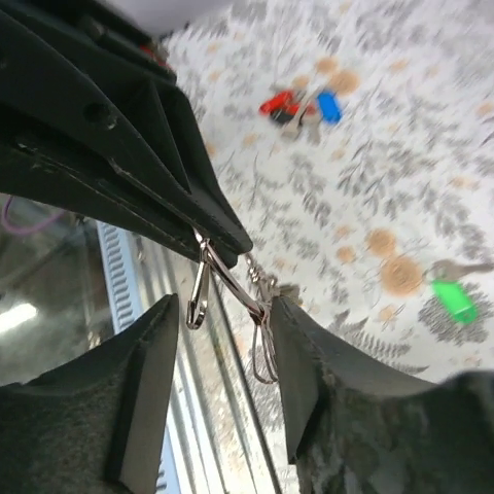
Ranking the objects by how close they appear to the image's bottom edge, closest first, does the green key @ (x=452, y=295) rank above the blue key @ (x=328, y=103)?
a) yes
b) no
a
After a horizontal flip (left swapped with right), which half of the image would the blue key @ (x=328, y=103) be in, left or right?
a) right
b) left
b
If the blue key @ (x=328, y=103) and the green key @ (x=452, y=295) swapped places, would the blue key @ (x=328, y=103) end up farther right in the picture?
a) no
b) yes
b
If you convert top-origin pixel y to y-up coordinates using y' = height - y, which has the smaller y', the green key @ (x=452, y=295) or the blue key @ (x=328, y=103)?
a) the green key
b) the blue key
a
